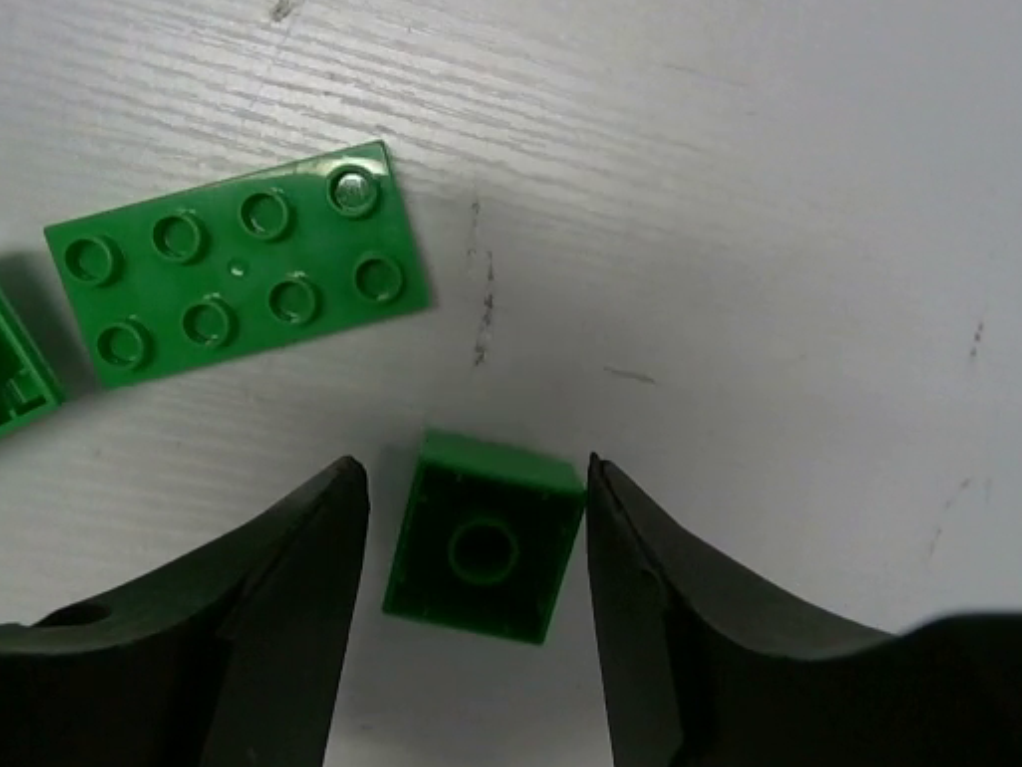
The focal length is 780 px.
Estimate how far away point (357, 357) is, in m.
0.16
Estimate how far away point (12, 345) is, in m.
0.13
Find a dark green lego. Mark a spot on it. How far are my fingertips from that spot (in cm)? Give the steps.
Where the fingertips would meet: at (475, 477), depth ≈ 14.9 cm
Dark green lego: at (497, 509), depth ≈ 14.5 cm
Ahead = object depth - fingertip depth = 14.5 - 14.9 = -0.4 cm
Right of the fingertips ≈ 0.4 cm
Down from the fingertips ≈ 0.5 cm
Total distance = sqrt(ahead^2 + right^2 + down^2) = sqrt((-0.4)^2 + 0.4^2 + 0.5^2) = 0.8 cm
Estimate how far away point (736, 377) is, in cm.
16.5
